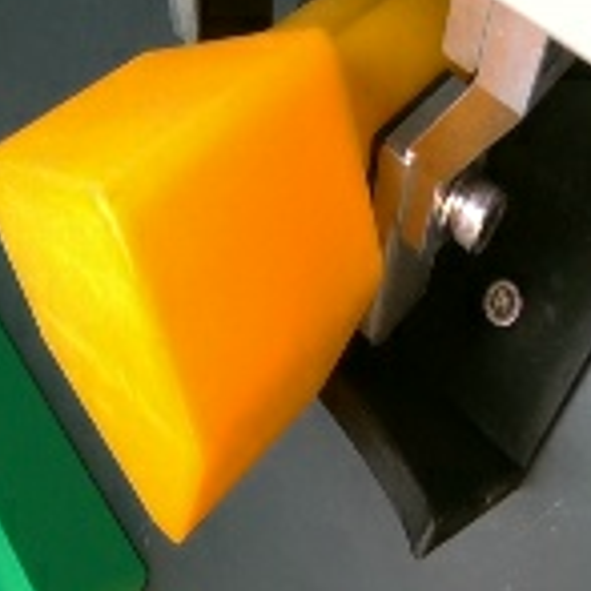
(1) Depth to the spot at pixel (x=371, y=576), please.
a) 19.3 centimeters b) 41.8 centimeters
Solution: a
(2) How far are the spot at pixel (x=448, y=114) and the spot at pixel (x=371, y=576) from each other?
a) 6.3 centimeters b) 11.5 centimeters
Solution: b
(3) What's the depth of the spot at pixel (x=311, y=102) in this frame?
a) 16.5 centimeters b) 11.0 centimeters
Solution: b
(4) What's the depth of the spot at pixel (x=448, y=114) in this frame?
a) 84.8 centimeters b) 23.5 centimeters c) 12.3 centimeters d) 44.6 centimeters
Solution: c
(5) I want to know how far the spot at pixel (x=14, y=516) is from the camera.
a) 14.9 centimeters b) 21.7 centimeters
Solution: b
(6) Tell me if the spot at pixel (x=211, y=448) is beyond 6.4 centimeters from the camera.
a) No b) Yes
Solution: b
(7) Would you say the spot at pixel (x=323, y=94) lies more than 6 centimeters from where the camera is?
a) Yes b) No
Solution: a
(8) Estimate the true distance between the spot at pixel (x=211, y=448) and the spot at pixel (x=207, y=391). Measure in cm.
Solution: 0.7 centimeters.
